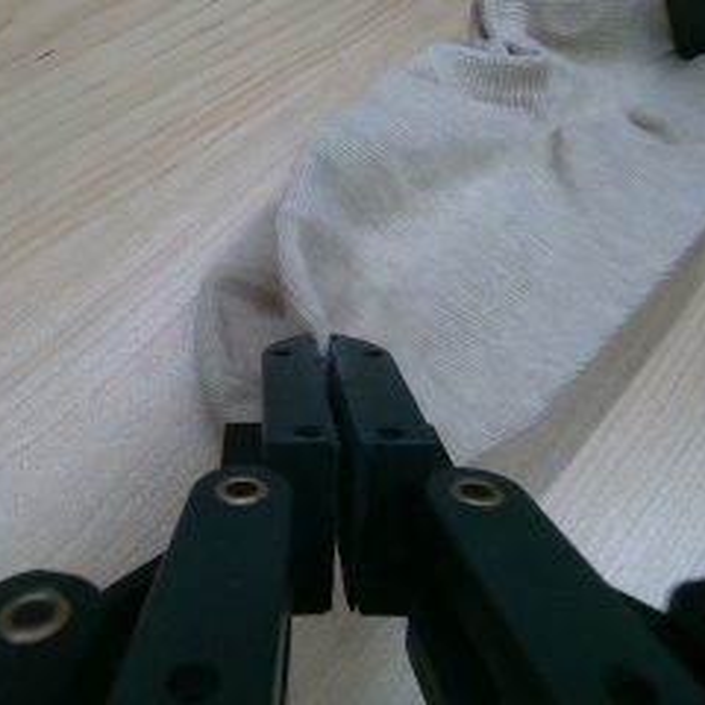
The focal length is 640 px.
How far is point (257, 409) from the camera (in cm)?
12.5
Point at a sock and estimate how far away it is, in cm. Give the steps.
Pixel: (506, 189)
Edges: (345, 109), (608, 336)
Apparent size = √((608 - 345)² + (336 - 109)²) = 347 px
Real size ≈ 8.4 cm
Depth = focal length · real size / apparent size = 640 · 8.4 / 347 = 15.5 cm
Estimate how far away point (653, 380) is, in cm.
15.0
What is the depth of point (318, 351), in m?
0.12
